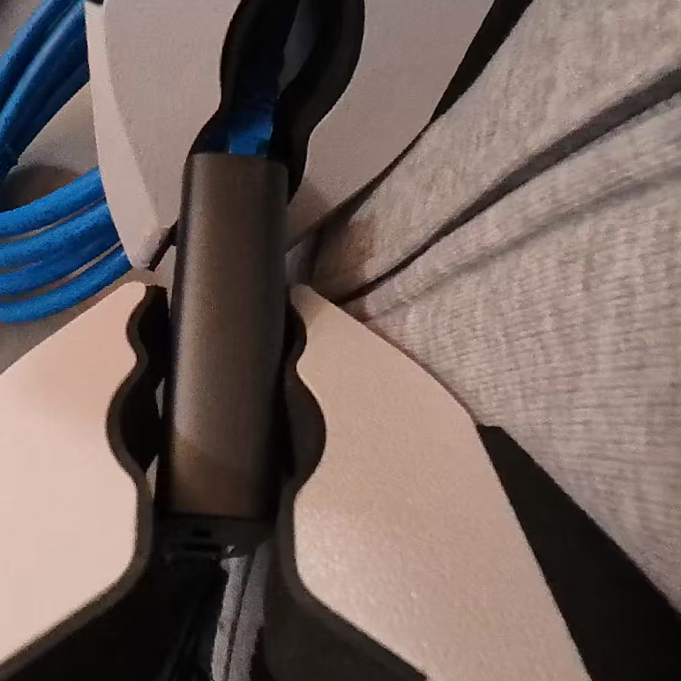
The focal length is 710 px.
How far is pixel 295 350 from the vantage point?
11.1 centimetres

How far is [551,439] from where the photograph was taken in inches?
3.72

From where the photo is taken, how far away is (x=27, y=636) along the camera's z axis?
62 millimetres

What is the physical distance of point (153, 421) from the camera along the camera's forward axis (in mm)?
105

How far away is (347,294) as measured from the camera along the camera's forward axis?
5.59 inches

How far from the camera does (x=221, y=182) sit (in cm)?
11.4
